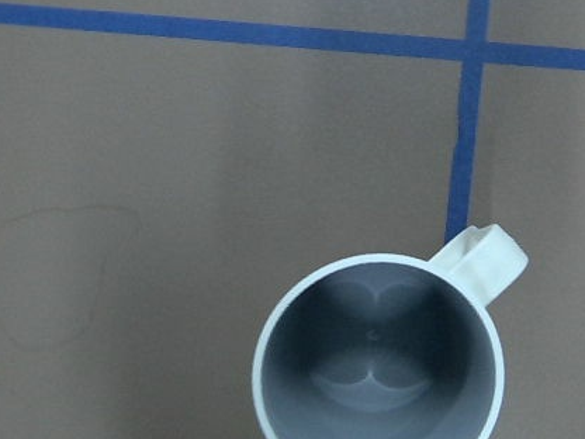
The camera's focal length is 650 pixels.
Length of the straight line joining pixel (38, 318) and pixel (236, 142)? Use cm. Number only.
13.0
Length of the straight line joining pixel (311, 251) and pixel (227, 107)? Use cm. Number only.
8.0
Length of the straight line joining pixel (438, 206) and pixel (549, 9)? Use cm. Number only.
10.7
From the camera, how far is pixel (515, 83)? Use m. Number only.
0.304
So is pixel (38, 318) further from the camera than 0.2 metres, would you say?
yep
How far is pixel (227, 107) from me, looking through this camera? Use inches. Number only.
12.6
